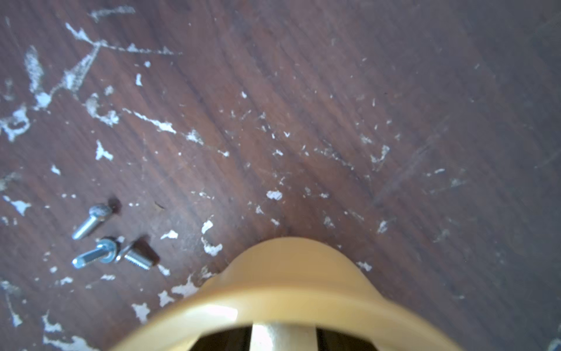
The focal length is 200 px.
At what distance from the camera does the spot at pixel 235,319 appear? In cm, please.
6.4

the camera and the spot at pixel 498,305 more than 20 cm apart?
no

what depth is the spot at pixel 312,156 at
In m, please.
0.100

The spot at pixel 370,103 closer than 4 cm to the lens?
no

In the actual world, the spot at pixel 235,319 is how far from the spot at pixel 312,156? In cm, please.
7.0

